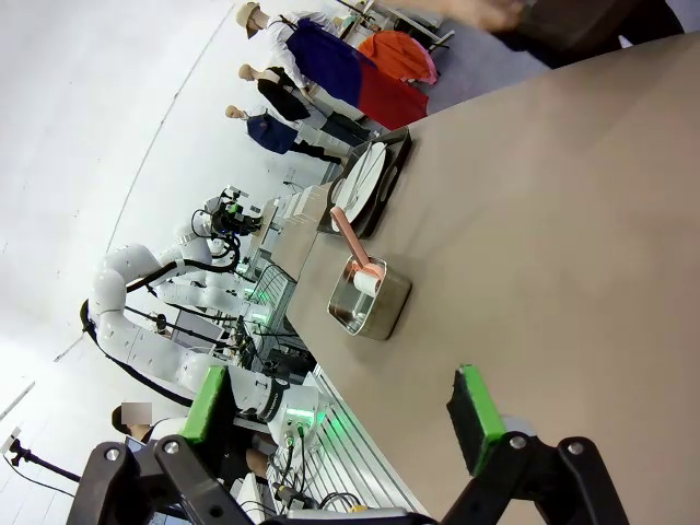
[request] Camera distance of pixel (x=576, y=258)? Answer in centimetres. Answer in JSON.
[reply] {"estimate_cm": 35}
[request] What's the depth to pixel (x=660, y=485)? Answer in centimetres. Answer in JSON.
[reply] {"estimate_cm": 19}
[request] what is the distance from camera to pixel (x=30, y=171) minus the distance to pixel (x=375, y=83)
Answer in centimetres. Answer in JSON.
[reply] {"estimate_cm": 123}
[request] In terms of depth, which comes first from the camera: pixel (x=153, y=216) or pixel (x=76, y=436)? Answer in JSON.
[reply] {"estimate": "pixel (x=76, y=436)"}
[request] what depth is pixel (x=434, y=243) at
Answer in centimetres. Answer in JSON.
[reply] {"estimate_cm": 61}
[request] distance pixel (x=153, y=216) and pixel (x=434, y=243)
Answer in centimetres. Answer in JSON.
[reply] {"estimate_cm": 449}
